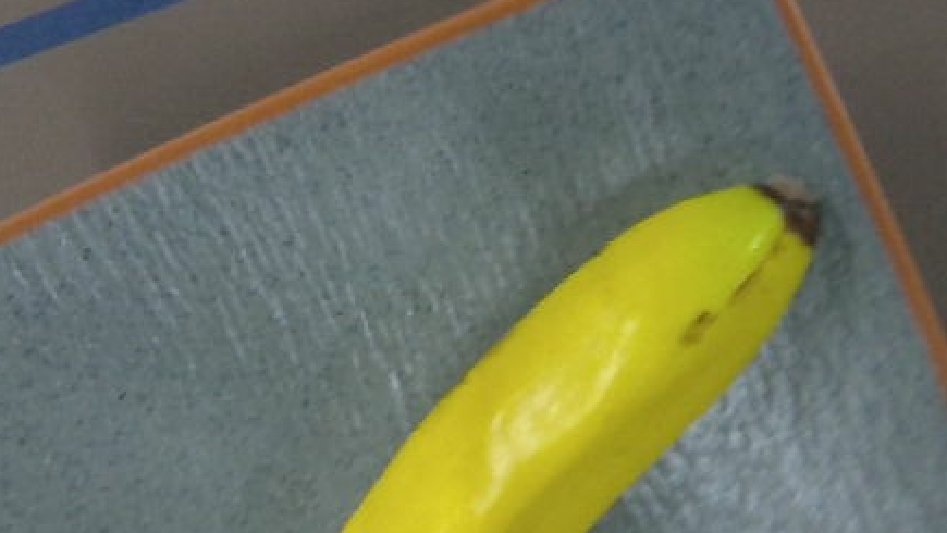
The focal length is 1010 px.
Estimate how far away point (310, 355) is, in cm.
22.5
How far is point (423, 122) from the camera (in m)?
0.216
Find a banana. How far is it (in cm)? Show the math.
Location: (593, 383)
Endpoints: (429, 415), (588, 530)
Span in the image = sqrt((588 - 429)^2 + (530 - 415)^2) = 196 px
Physical span ≈ 4.0 cm
Distance from the camera = focal length * physical span / span in the image = 1010 * 4.0 / 196 = 20.6 cm
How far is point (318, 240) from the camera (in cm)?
22.0
